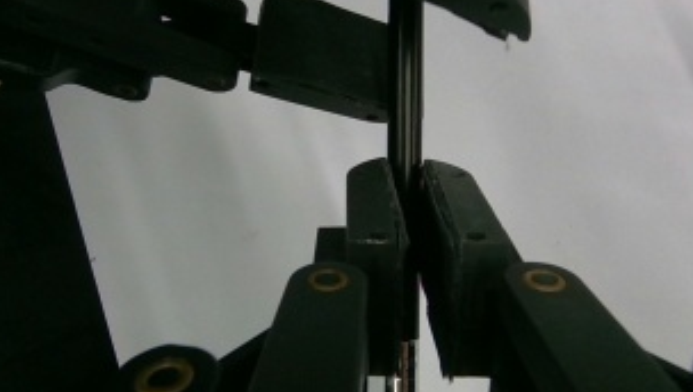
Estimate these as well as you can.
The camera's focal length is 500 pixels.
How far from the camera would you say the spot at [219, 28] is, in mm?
It's 111 millimeters away.
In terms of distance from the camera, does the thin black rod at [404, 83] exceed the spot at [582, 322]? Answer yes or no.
yes
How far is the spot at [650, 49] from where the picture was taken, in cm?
22.2 centimeters or so.
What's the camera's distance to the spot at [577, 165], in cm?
I'd estimate 21.8 centimeters.
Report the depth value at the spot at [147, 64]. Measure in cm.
About 10.6 centimeters.
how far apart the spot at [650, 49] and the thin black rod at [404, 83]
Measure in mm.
It's about 194 millimeters.
